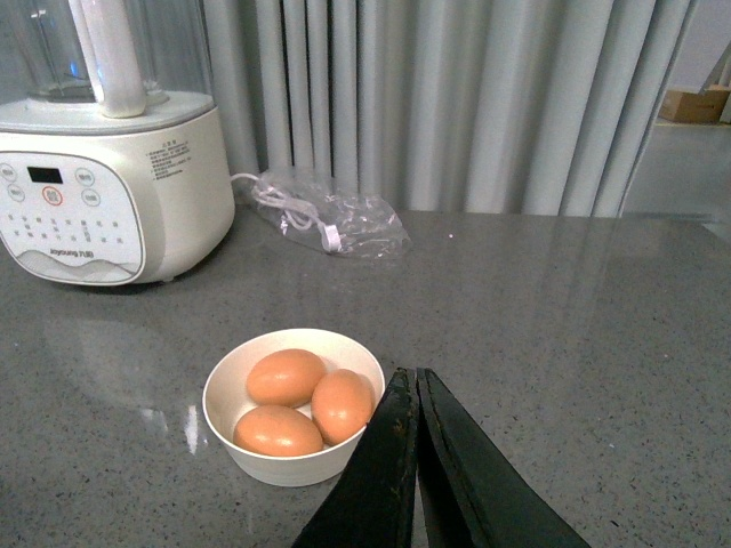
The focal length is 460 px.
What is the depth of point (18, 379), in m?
0.370
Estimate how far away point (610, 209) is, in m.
0.690
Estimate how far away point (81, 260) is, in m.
0.438
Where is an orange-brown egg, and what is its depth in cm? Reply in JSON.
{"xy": [286, 377], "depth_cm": 32.1}
